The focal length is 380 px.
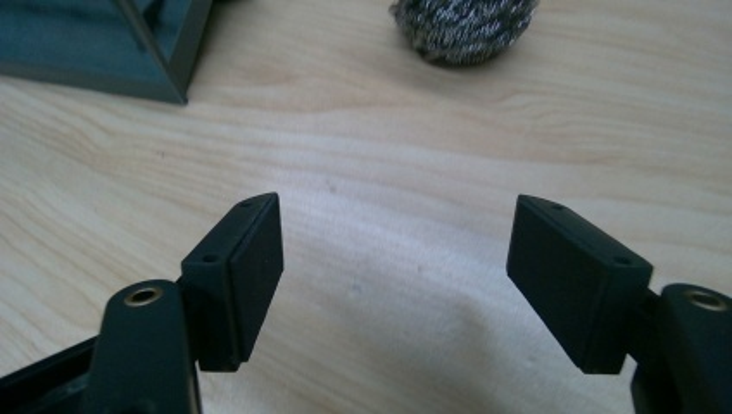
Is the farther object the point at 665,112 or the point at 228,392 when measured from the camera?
the point at 665,112

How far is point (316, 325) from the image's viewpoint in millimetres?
123

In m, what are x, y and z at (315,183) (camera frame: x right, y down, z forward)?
(-0.020, -0.010, 0.150)

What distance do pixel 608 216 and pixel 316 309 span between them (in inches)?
4.38

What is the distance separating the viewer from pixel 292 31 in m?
0.198

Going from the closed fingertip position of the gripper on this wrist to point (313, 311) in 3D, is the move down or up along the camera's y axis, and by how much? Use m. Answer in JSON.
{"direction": "down", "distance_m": 0.026}

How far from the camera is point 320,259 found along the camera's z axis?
134 millimetres

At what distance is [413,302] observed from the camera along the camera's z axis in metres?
0.125

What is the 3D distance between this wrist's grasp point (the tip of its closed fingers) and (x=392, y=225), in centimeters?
2.7

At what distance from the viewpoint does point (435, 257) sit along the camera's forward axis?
0.435 feet

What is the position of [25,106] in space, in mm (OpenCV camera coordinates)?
(-164, -49, 180)

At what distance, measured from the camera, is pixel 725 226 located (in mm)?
134

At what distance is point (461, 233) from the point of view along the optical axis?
137 mm

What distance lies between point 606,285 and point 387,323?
2.78 inches

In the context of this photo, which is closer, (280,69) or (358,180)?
(358,180)

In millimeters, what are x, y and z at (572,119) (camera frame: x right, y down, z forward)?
(90, -38, 161)

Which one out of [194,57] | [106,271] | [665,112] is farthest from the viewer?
[194,57]

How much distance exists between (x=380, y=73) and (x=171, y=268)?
0.408ft

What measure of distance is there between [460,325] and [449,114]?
0.091 metres

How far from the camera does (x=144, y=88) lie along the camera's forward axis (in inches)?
6.71

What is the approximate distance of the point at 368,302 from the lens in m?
0.126

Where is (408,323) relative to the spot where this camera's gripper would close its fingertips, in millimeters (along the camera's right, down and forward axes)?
(5, 29, 10)

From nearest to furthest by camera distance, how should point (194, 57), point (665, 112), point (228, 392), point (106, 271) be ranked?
point (228, 392) → point (106, 271) → point (665, 112) → point (194, 57)

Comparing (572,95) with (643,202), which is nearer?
(643,202)

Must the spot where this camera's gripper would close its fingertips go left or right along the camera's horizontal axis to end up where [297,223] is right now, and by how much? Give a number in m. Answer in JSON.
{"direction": "left", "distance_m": 0.034}

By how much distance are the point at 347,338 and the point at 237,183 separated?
76 millimetres
